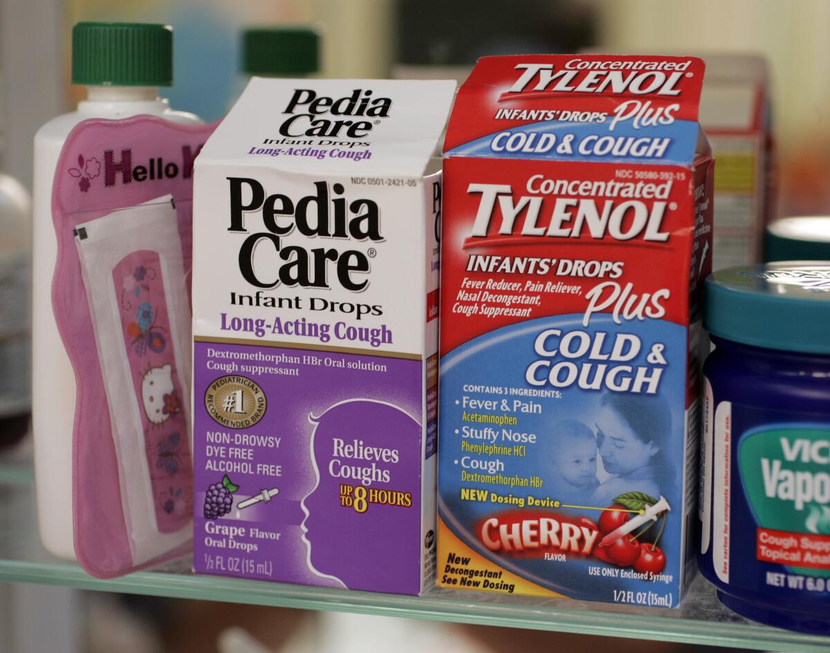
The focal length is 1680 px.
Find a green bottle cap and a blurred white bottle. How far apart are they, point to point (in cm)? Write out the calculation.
Green bottle cap: at (122, 54), depth ≈ 40.1 cm
Blurred white bottle: at (111, 93), depth ≈ 40.6 cm
Gap across the image ≈ 0.9 cm
Depth gap = 40.6 - 40.1 = 0.5 cm
Straight-line distance = √(gap across the image² + depth gap²) = √(0.9² + 0.5²) = 1.0 cm
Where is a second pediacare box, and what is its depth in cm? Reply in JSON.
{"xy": [317, 335], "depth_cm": 38.9}
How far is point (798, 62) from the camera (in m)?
0.54
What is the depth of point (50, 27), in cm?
54.4
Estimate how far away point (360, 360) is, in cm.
38.7
